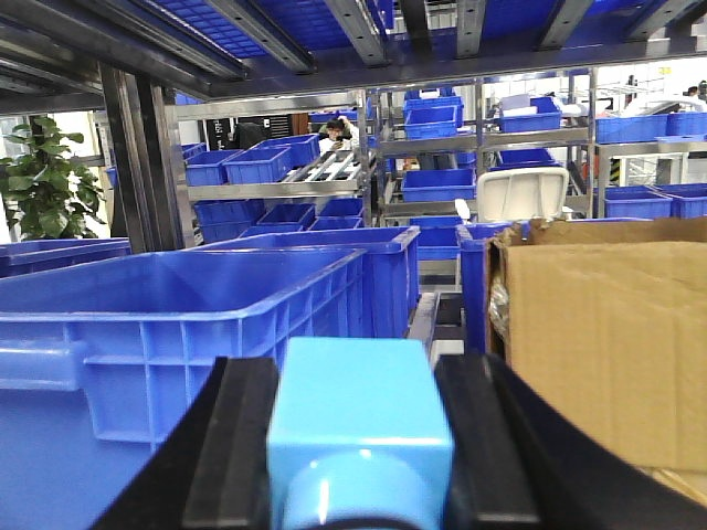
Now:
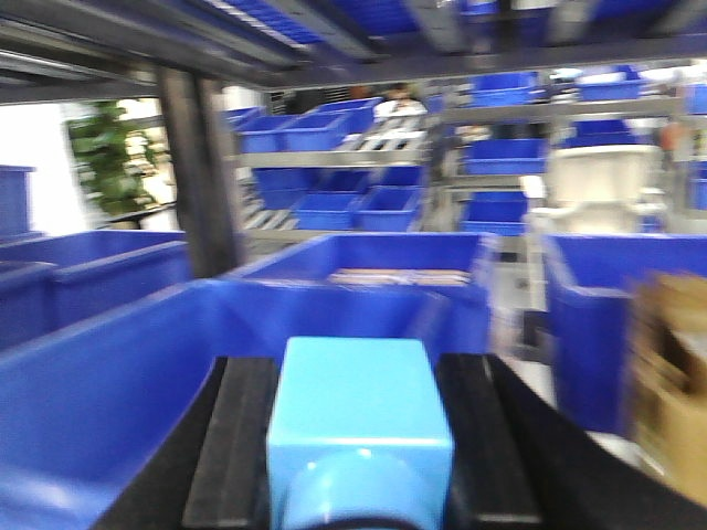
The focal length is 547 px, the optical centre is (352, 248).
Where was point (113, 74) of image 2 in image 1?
[61, 78]
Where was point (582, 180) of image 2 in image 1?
[508, 200]
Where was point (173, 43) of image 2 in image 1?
[125, 46]
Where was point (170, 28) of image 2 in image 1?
[122, 31]
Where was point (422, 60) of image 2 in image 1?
[351, 71]
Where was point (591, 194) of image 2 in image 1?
[516, 213]
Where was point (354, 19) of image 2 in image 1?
[288, 29]
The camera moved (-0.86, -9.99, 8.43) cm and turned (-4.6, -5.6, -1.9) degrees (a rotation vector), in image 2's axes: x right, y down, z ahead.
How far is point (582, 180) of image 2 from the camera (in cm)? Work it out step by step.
Same point in image 1: (508, 200)
Lens distortion: small
Without the rotation = (508, 200) rotated by (4.6, 5.6, 1.9) degrees = (572, 159)
Shift in y = 159 − 180 = -21 px
Pixels from centre = 159 − 248 = -89 px
Depth = (focal length × move down − pixels from centre × move ahead) / shift = (547 × (-9.99) − (-89) × 8.43) / (-21) = (-5464.53 − (-750.27)) / (-21) = -4714.26 / (-21) = 224.5 cm
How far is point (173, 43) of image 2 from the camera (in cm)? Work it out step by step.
Same point in image 1: (125, 46)
Lens distortion: small
Without the rotation = (125, 46) rotated by (4.6, 5.6, 1.9) degrees = (186, -4)
Shift in y = -4 − 43 = -47 px
Pixels from centre = -4 − 248 = -252 px
Depth = (focal length × move down − pixels from centre × move ahead) / shift = (547 × (-9.99) − (-252) × 8.43) / (-47) = (-5464.53 − (-2124.36)) / (-47) = -3340.17 / (-47) = 71.1 cm
